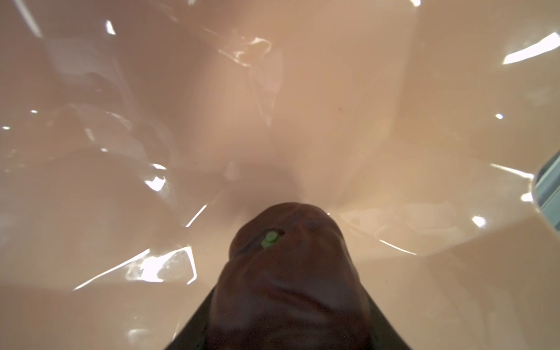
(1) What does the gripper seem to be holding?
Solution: A lumpy brown object
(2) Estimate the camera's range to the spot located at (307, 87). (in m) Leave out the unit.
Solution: 0.070
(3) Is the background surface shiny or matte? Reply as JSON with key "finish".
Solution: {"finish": "shiny"}
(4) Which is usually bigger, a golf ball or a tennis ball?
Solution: A tennis ball
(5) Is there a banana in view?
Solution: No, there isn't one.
